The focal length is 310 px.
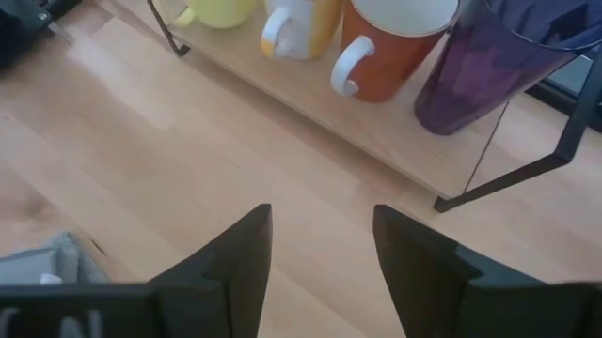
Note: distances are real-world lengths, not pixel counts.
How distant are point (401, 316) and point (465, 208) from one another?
323 mm

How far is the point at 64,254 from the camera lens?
0.299 m

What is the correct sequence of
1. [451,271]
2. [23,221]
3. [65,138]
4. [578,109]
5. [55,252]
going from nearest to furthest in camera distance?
1. [451,271]
2. [578,109]
3. [55,252]
4. [23,221]
5. [65,138]

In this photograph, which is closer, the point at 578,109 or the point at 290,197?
the point at 578,109

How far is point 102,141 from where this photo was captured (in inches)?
14.89

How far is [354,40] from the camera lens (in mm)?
255

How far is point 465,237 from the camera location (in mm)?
350

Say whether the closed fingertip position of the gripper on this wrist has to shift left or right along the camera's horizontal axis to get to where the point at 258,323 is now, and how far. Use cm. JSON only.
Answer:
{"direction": "left", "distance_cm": 2.2}

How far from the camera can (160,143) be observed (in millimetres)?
379

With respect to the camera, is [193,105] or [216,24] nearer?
[216,24]

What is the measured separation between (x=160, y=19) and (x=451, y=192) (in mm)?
392

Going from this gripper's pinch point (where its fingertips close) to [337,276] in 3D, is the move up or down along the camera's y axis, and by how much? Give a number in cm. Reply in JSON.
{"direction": "down", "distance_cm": 9.9}

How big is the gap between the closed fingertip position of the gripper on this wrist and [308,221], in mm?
246

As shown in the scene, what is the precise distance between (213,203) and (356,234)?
170 millimetres

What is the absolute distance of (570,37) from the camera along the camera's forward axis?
0.751 ft

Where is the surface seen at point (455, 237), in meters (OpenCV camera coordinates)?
(0.181, 0.078, 0.350)

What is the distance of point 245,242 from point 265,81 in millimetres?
314

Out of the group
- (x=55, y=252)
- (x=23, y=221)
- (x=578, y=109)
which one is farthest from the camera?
(x=23, y=221)

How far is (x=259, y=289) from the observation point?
0.271 feet

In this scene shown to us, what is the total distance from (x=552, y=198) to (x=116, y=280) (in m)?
0.516

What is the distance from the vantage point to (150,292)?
0.034 meters

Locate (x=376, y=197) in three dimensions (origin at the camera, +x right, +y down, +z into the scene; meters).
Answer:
(0.093, 0.034, 0.363)

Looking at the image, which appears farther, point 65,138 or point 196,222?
point 65,138

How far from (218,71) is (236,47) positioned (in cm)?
5.4

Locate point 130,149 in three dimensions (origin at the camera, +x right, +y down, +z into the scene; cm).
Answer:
(-21.0, -2.5, 37.5)

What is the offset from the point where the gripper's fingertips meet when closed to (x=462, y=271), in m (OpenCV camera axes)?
(0.022, 0.002, -0.048)

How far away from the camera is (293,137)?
38.5 centimetres
